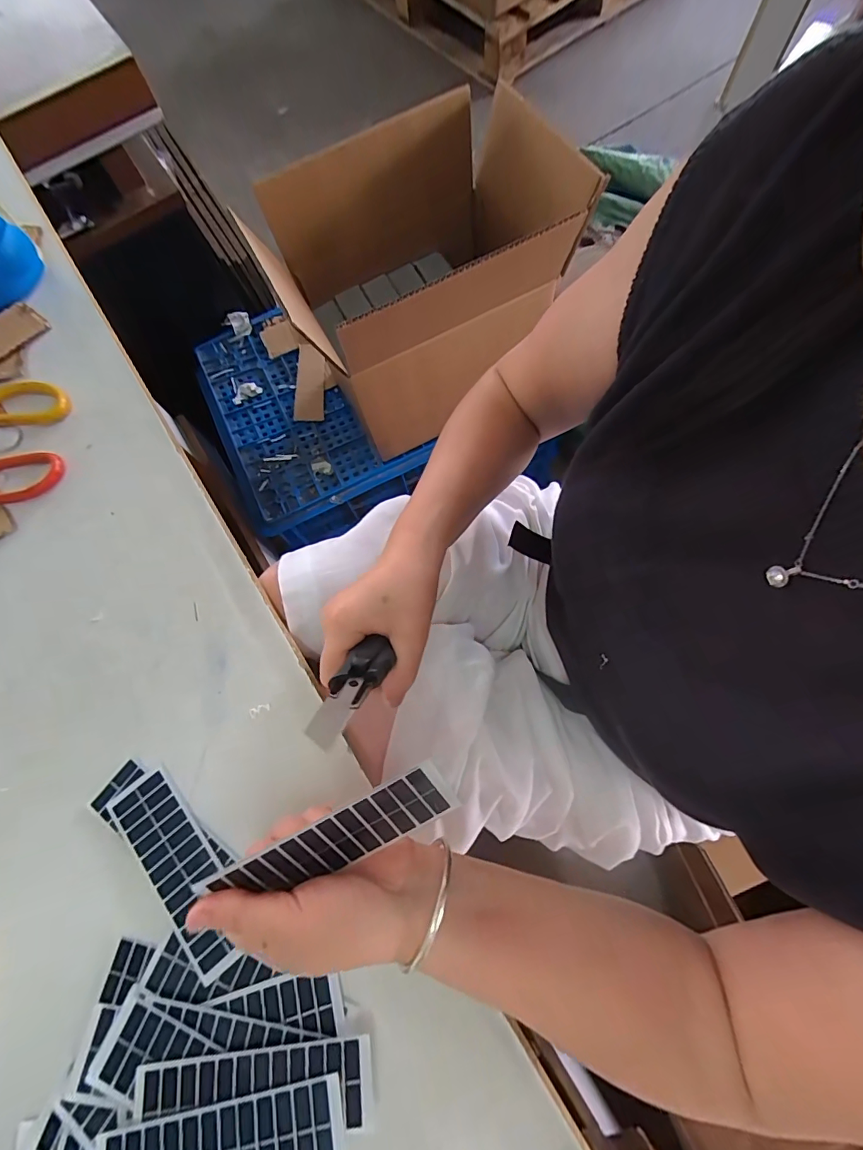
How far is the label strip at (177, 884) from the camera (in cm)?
30.7
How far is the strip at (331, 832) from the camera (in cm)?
24.0
